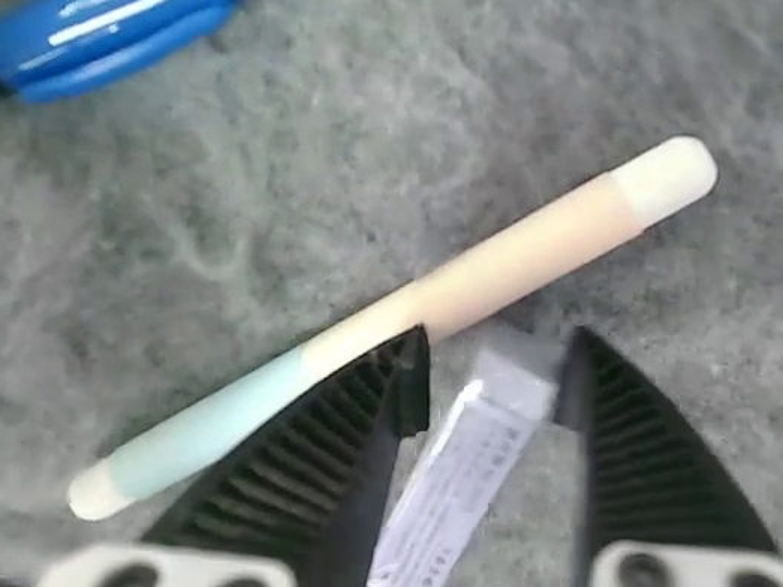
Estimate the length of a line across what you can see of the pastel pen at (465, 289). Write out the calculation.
Physical span ~ 14.5 cm
Edge pixels: (71, 509), (710, 154)
Span in pixels = sqrt((710 - 71)**2 + (509 - 154)**2) = 731 px
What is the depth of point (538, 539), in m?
0.146
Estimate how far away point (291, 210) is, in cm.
12.1
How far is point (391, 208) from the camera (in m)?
0.120
